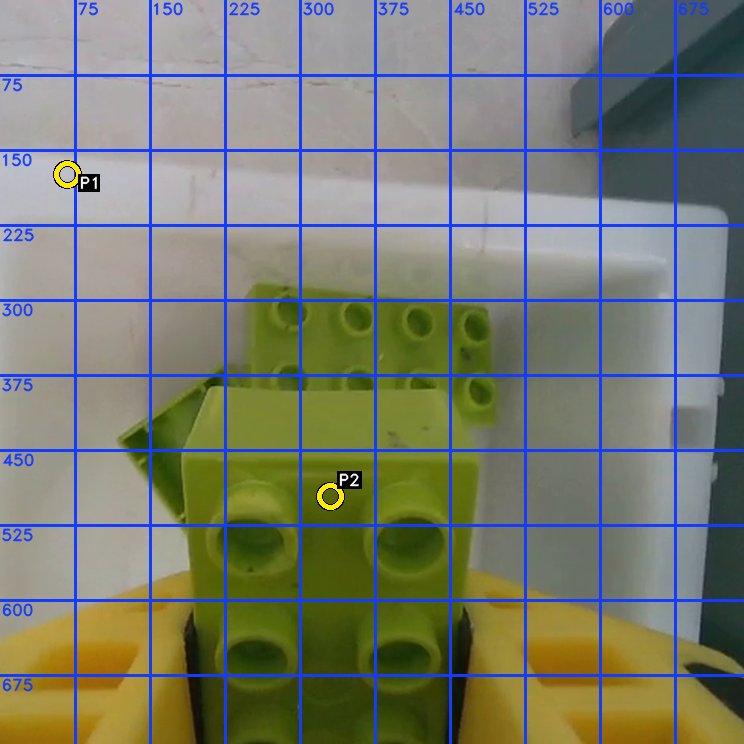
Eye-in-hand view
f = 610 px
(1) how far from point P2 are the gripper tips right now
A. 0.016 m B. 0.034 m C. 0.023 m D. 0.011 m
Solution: B
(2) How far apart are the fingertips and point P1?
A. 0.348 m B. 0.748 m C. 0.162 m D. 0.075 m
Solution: D
